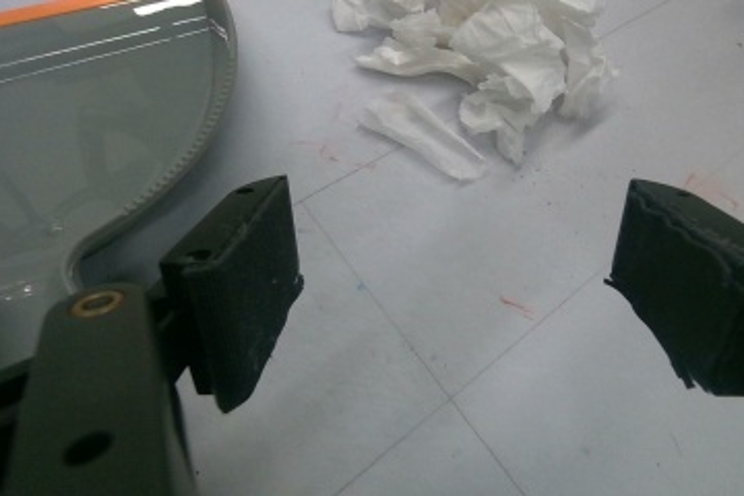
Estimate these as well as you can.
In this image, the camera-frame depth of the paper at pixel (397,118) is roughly 19.0 cm.
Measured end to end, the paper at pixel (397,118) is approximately 5.6 cm.
